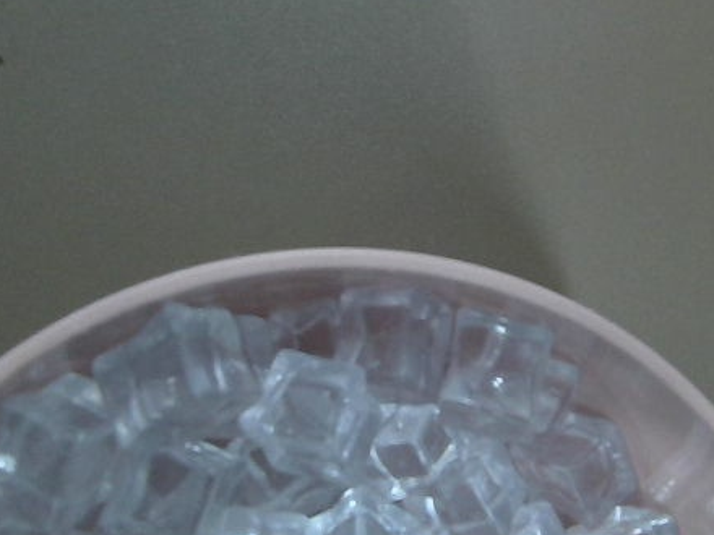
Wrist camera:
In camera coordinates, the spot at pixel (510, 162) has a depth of 23.5 centimeters.
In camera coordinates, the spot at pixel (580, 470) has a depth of 18.7 centimeters.
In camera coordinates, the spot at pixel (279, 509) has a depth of 17.8 centimeters.
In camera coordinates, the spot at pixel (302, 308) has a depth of 17.4 centimeters.
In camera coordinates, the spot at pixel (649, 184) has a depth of 23.8 centimeters.
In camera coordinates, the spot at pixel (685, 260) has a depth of 24.1 centimeters.
